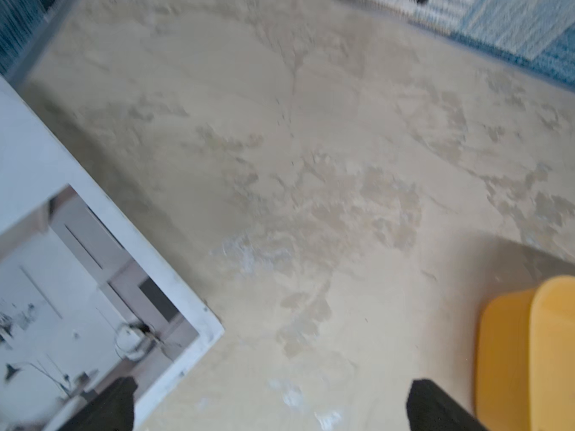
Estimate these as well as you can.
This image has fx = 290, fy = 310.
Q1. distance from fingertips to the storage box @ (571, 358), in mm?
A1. roughly 371 mm

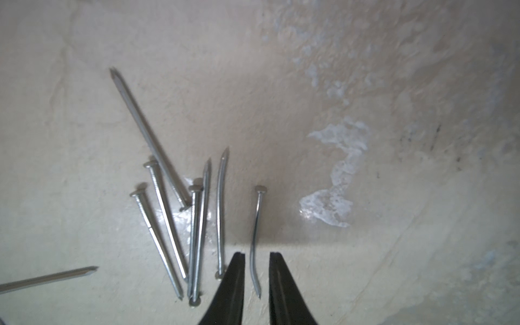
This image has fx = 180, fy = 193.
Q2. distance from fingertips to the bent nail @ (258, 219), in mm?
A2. roughly 23 mm

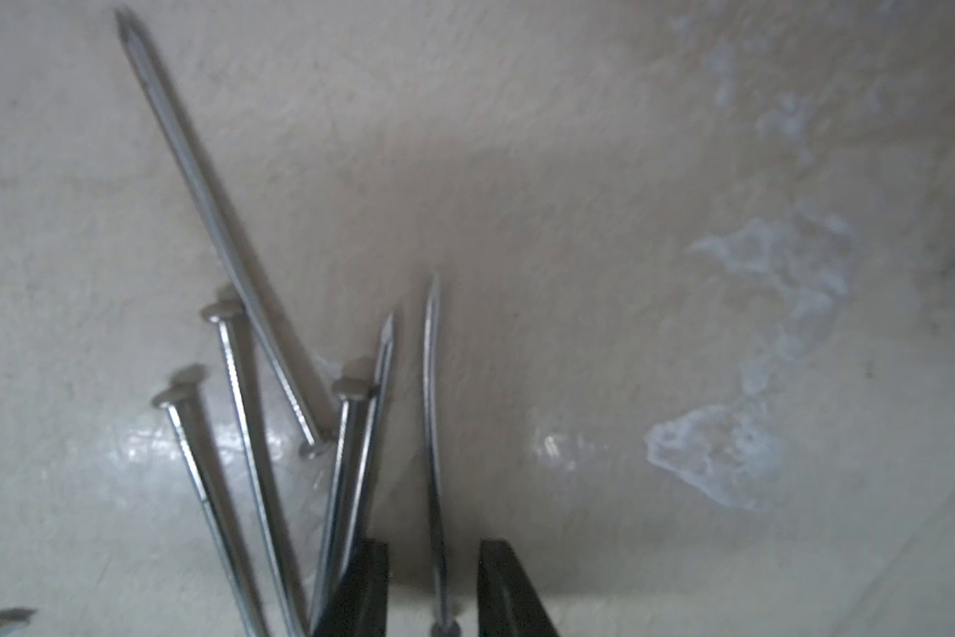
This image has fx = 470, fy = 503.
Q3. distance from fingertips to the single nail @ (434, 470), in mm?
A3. roughly 19 mm

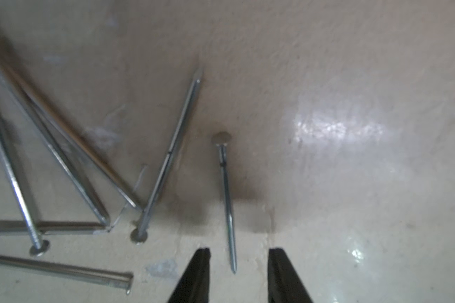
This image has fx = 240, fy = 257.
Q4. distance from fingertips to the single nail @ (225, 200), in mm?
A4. roughly 24 mm

